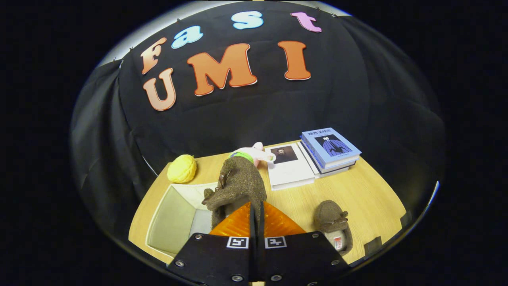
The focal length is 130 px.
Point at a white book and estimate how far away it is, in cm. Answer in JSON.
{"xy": [289, 167], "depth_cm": 48.0}
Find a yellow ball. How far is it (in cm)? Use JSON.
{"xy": [182, 168], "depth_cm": 54.0}
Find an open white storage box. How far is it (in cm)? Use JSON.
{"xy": [174, 218], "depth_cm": 26.7}
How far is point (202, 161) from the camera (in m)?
0.714
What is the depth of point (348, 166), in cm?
40.0
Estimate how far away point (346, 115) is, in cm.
70.4
